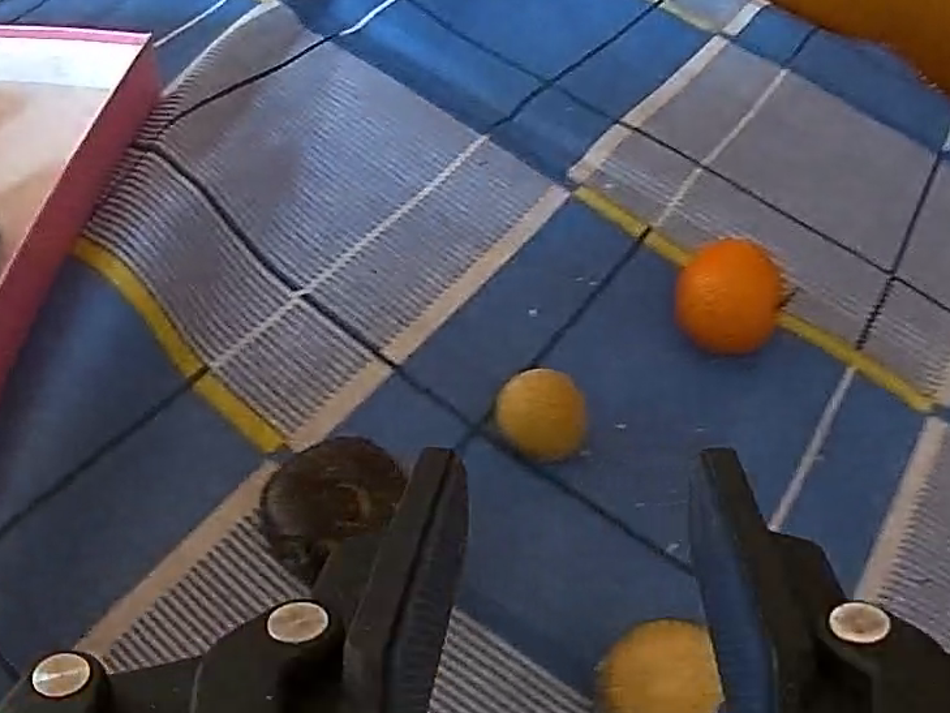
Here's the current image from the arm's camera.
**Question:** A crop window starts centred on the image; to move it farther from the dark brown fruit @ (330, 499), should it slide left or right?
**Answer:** right

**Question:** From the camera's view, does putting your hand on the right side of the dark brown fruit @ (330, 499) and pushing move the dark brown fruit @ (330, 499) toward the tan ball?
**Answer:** no

